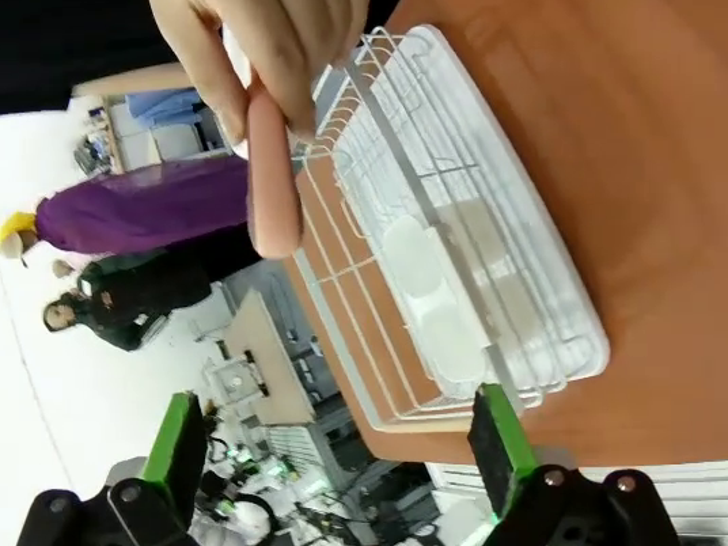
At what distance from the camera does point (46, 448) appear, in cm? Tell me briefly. Around 343.0 cm.
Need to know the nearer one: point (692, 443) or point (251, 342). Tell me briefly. That's point (692, 443).
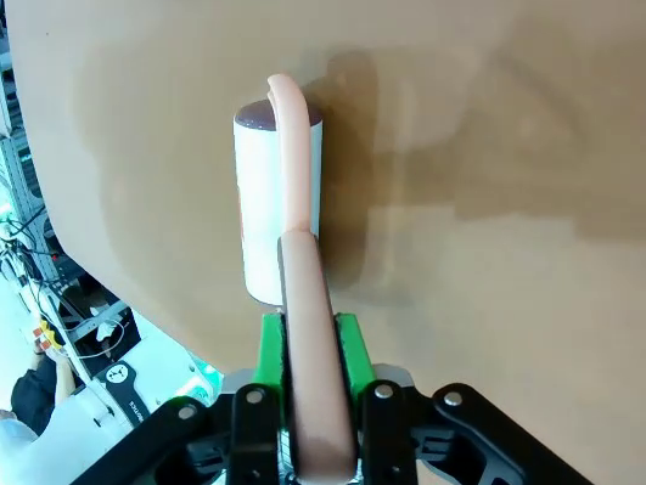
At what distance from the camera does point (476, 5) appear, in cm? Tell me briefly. Around 14.5 cm.
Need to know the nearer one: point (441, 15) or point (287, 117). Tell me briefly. That's point (441, 15).
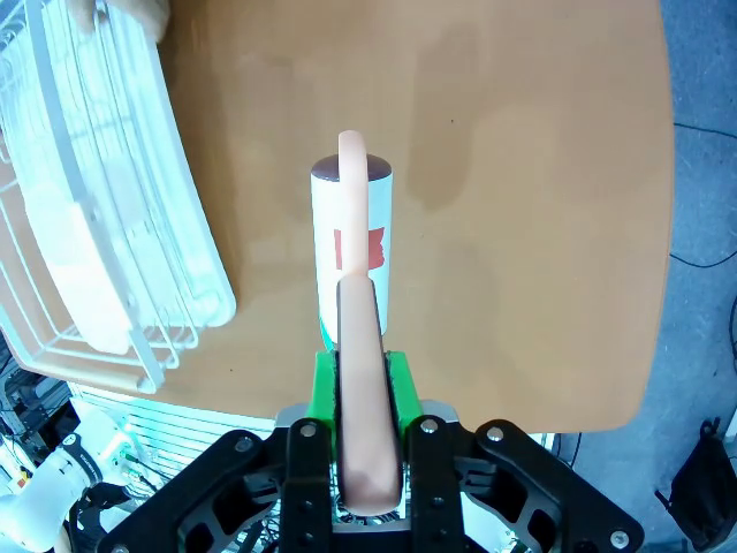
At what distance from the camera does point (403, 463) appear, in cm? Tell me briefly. Around 12.3 cm.
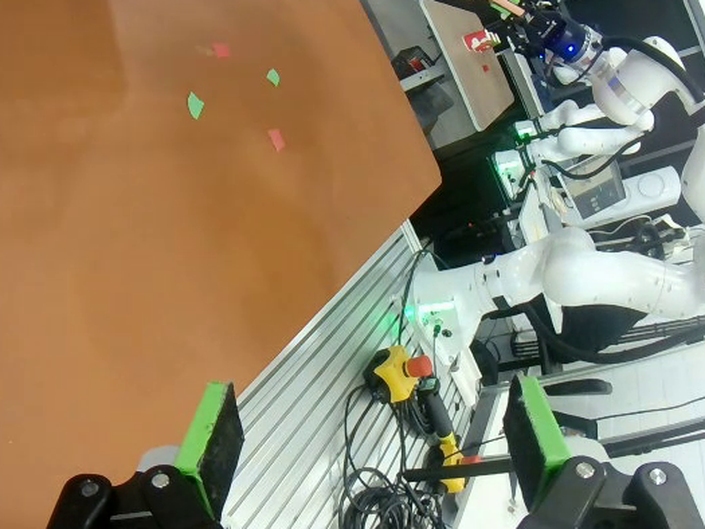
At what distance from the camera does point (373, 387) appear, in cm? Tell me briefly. Around 83.4 cm.
